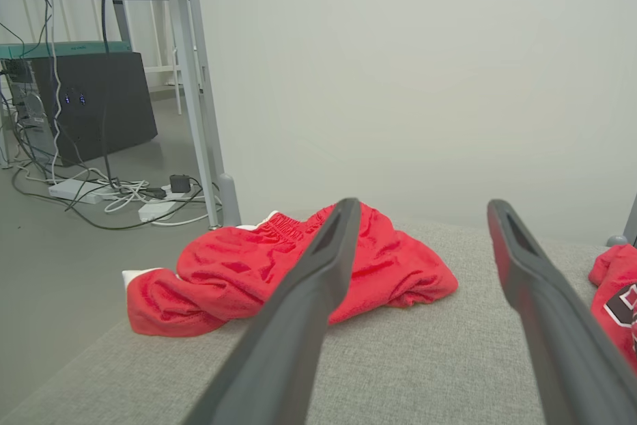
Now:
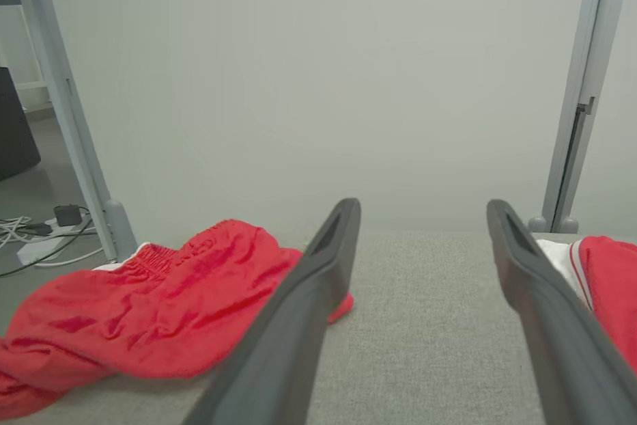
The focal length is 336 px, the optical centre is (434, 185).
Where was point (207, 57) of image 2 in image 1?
[323, 56]
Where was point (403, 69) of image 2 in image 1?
[498, 77]
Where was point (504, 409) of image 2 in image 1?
hidden
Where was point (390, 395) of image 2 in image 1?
[499, 370]
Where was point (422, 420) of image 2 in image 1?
[530, 396]
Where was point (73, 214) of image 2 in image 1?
[184, 183]
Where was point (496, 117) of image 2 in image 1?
[586, 130]
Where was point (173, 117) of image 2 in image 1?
[286, 107]
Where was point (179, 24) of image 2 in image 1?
[303, 26]
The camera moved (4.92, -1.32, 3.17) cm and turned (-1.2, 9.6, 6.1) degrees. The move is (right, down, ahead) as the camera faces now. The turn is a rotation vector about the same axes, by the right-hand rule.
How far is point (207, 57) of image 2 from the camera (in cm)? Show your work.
In image 1: (323, 56)
Lens distortion: too large to triangulate
Depth by eye ≈ 61.6 cm
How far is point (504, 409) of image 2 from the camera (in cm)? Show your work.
In image 1: hidden, so can't triangulate
Depth by eye ≈ 21.4 cm
